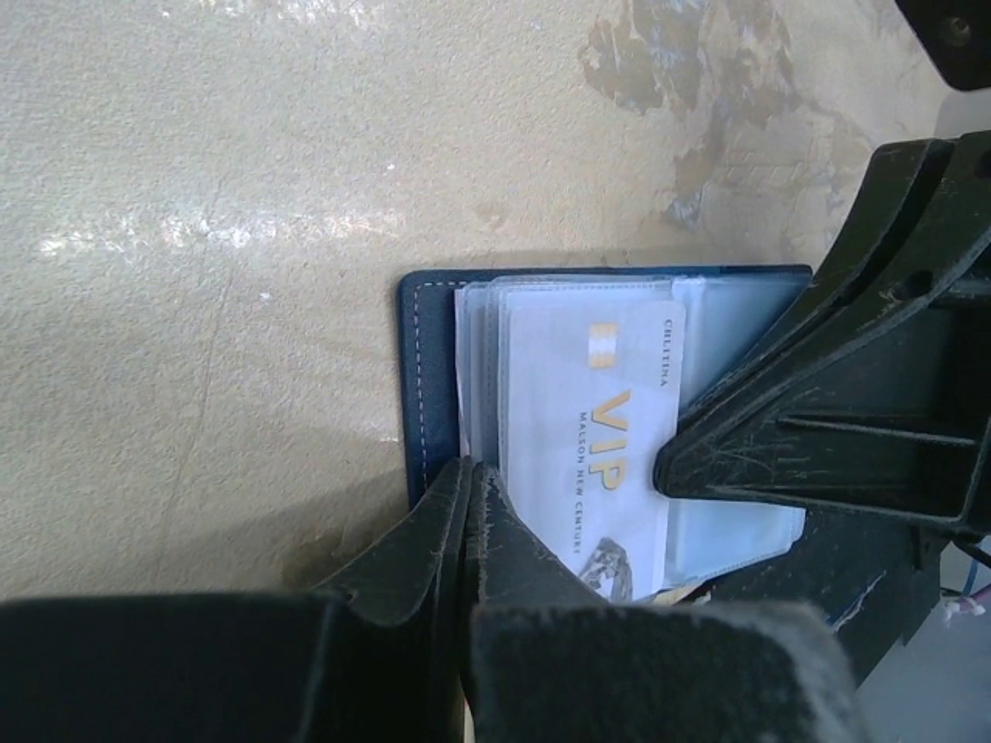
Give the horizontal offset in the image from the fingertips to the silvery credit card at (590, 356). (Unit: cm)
3.0 cm to the right to line up with the silvery credit card at (590, 356).
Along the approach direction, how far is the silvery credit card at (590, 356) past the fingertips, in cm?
2.5 cm.
